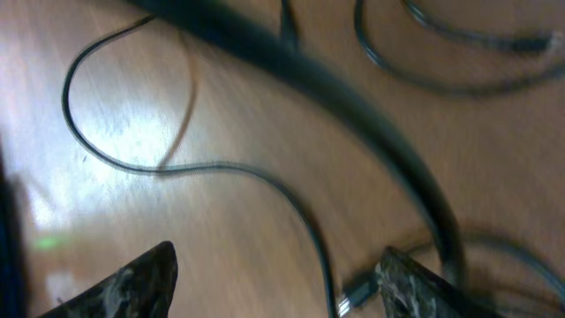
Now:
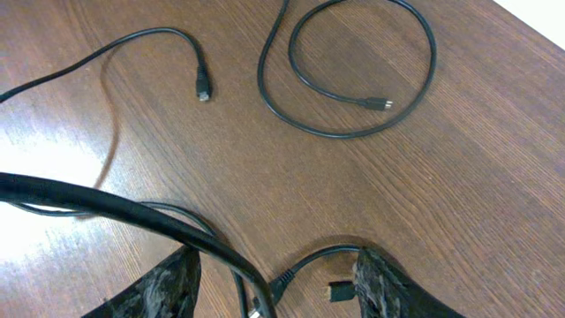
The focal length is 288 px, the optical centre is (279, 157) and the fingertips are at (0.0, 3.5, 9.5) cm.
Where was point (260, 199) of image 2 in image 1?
[355, 171]
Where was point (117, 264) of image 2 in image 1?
[194, 226]
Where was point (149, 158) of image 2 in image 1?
[227, 116]
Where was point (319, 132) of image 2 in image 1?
[437, 88]
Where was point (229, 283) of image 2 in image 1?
[314, 264]
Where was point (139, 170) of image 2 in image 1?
[217, 129]
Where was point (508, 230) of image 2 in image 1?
out of view
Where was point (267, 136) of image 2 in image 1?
[366, 93]
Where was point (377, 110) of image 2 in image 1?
[532, 51]
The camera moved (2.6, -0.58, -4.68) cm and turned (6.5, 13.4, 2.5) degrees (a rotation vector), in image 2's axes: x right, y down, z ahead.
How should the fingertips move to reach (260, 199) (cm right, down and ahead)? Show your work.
Same point in image 1: (355, 171)
Lens distortion: small
Without the rotation = (355, 171) rotated by (-6.5, -13.4, -2.5) degrees = (288, 201)
Shift in x = 288 − 260 = 28 px
Pixels from centre = 288 − 279 = 9 px
Depth = (focal length × move right − pixels from centre × move ahead) ÷ shift = (288 × 2.6 − 9 × (-4.68)) ÷ 28 = (748.8 − (-42.12)) ÷ 28 = 790.92 ÷ 28 = 28.2 cm
Right of the camera = (x − centre x) × depth ÷ focal length = (260 − 279) × 28.2 ÷ 288 = -1.9 cm
Down from the camera = (y − centre y) × depth ÷ focal length = (199 − 157) × 28.2 ÷ 288 = 4.1 cm
From the fingertips = (right, down, depth) − fingertips = (-1.9, 4.1, 28.2) − (0.0, 3.5, 9.5) = (-1.9, 0.6, 18.7) cm
If I closed now, would that point be between the fingertips? no
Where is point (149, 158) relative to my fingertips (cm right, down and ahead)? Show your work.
Same point in image 1: (227, 116)
Lens distortion: small
Without the rotation = (227, 116) rotated by (-6.5, -13.4, -2.5) degrees = (153, 151)
Shift in y = 151 − 158 = -7 px, too small to triangulate
Depth by eye ≈ 31.7 cm
Right of the camera ≈ -14.5 cm
Down from the camera ≈ 0.1 cm
From the fingertips = (right, down, depth) − fingertips = (-14.5, 0.1, 31.7) − (0.0, 3.5, 9.5) = (-14.5, -3.4, 22.2) cm
If I closed now, would that point be between the fingertips? no
